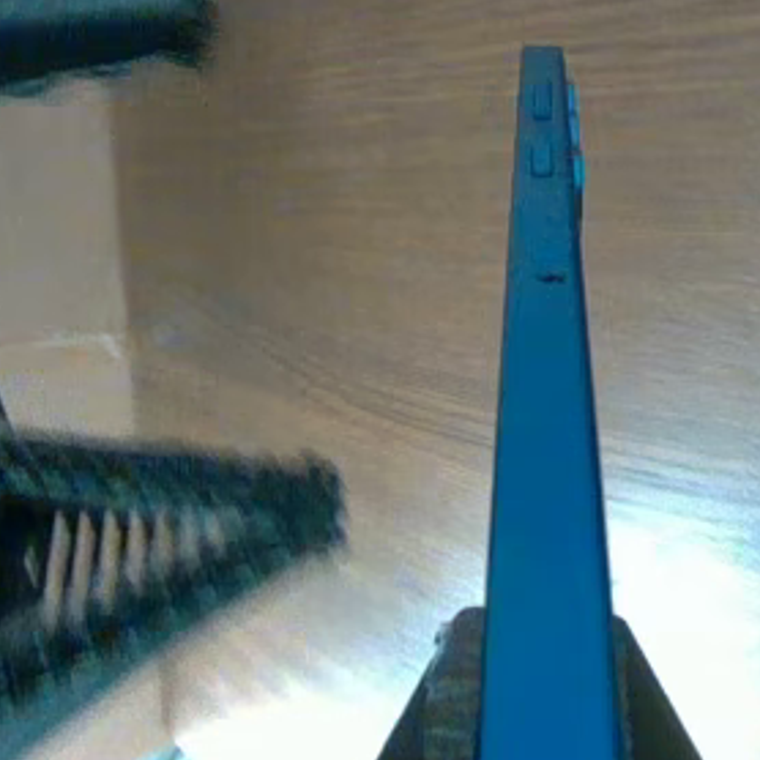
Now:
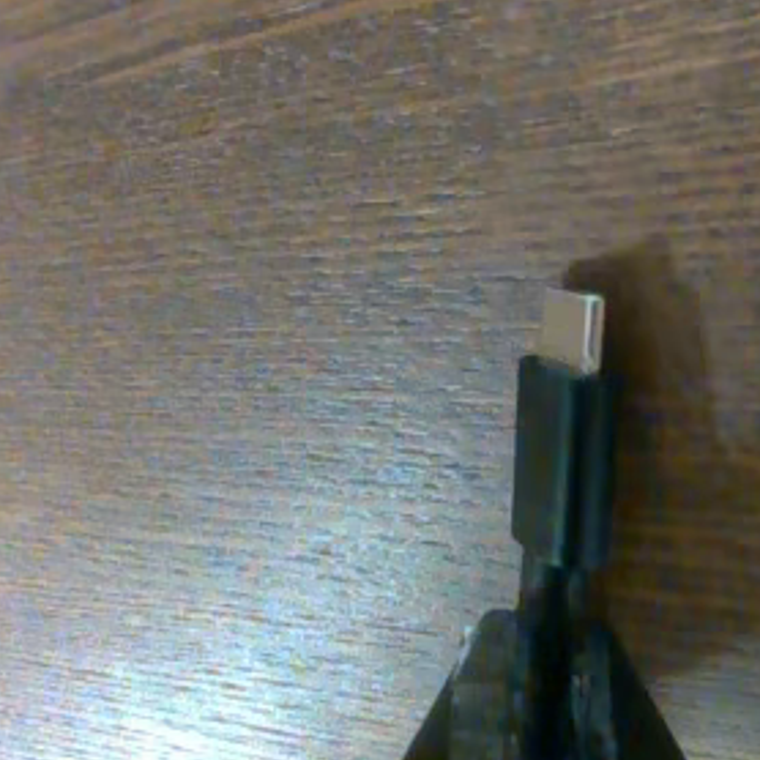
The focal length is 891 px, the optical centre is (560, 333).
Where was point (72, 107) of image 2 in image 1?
out of view
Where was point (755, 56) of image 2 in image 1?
out of view
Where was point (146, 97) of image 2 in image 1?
out of view
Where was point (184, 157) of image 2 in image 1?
out of view
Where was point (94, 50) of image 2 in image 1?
out of view
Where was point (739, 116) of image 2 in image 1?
out of view
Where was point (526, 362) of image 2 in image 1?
out of view
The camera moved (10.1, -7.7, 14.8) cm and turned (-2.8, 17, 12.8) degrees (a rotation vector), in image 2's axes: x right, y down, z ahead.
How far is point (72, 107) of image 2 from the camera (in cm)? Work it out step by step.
In image 1: out of view, so can't triangulate
Estimated depth ~ 11.3 cm
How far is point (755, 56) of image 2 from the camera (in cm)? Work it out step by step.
In image 1: out of view, so can't triangulate
Estimated depth ~ 7.5 cm
